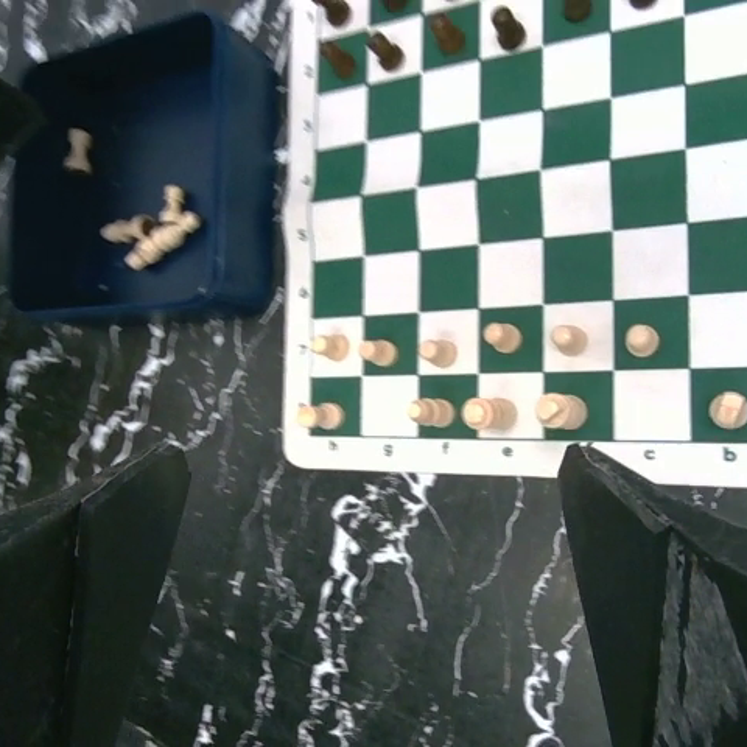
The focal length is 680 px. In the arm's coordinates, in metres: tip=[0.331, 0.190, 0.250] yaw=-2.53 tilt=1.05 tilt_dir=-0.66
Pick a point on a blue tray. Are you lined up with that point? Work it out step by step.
Blue tray: pixel (167, 89)
Going straight down, the gripper lands at: (578, 453)
Gap right in the image ≈ -0.286 m
Gap up in the image ≈ 0.266 m
Image right, in the arm's axes = (cos(yaw), sin(yaw)) = (cos(-2.53), sin(-2.53)) = (-0.819, -0.574)
Image up, in the arm's axes = (-sin(yaw), cos(yaw)) = (0.574, -0.819)
Move = gap right * image right + gap up * image up = -0.286 * (-0.819, -0.574) + 0.266 * (0.574, -0.819) = (0.387, -0.054) m
Goal = tip + move = (0.331, 0.190) + (0.387, -0.054) = (0.718, 0.136) m
Length of the move = sqrt(0.387^2 + (-0.054)^2) = 0.391 m
Lined up (within 0.02 m)? 0.391 >= 0.02, so no
